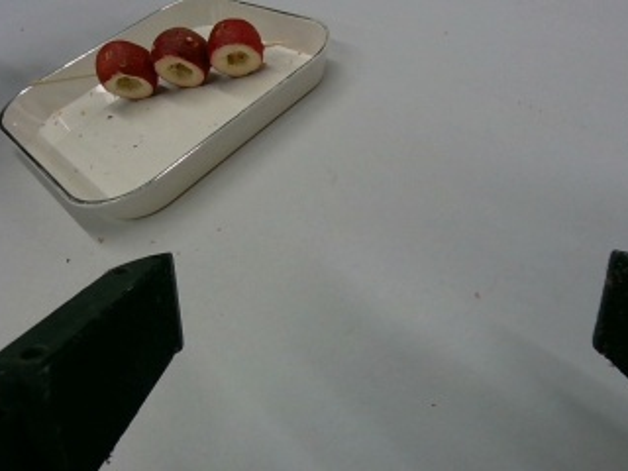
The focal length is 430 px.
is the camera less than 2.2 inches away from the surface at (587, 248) No.
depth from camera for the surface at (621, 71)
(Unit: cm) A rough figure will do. 17
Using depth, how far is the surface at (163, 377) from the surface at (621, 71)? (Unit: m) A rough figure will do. 0.22
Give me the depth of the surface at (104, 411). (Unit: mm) 68
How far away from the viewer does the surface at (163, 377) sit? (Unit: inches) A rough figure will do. 6
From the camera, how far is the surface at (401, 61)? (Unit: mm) 217
